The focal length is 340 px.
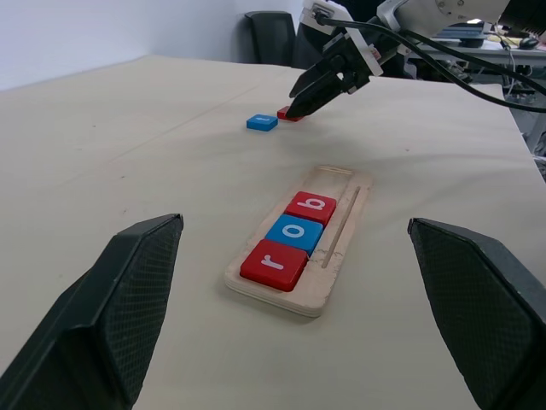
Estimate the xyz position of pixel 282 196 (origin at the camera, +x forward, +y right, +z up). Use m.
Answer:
(0.292, 0.009, 0.009)

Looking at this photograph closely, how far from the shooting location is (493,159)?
362 mm

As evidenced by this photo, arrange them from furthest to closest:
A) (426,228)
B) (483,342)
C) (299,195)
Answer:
(299,195), (426,228), (483,342)

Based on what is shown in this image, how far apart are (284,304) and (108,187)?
0.21m

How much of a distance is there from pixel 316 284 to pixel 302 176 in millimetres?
143

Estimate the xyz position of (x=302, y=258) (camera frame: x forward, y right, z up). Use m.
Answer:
(0.208, 0.019, -0.032)

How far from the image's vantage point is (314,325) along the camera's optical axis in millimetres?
180

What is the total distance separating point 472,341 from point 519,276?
18 mm

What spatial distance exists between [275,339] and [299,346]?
0.042 feet

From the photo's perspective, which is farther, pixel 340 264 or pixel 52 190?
pixel 52 190

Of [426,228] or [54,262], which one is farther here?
[54,262]

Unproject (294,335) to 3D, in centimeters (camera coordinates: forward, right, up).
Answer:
(17.5, 1.2, -6.7)

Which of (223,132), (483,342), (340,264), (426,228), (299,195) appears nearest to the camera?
(483,342)

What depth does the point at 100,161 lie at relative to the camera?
1.157ft

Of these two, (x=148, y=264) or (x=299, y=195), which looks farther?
(x=299, y=195)

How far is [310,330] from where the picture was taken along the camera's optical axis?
17.7 cm

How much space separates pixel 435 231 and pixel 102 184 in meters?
0.30

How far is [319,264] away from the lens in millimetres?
213

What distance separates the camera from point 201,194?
295 mm

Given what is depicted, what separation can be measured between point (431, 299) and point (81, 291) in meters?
0.08

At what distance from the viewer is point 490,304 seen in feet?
0.22

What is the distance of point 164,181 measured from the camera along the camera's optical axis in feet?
1.03

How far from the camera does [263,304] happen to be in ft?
0.63
